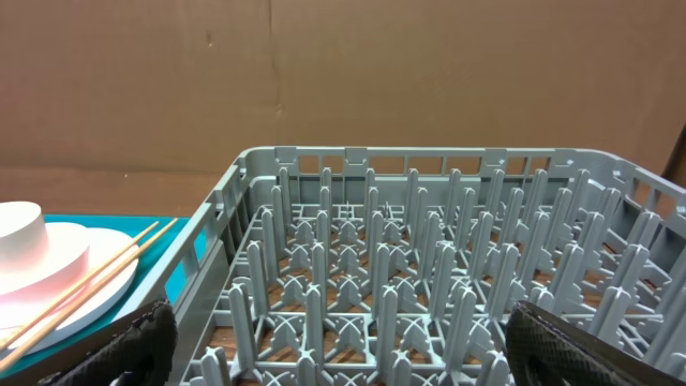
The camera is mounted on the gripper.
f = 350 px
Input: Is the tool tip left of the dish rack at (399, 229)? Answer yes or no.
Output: yes
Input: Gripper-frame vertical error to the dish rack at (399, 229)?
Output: It's 146 mm down in the gripper's frame.
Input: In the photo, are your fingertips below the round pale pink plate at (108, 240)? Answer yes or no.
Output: Yes.
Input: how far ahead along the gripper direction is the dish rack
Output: I'd say 292 mm.
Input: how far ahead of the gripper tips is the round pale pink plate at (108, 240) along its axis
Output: Estimated 264 mm.
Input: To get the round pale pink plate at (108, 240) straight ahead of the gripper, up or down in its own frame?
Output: The gripper should go down.
